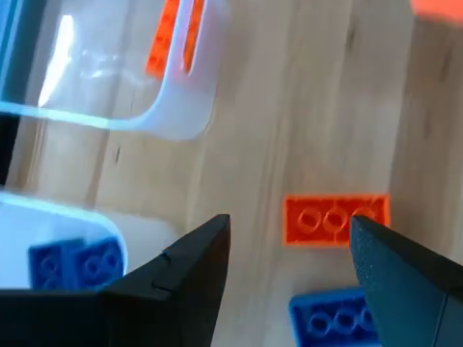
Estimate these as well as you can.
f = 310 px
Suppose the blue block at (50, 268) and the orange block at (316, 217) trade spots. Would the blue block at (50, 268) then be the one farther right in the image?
yes
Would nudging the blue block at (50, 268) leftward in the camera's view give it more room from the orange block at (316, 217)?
yes
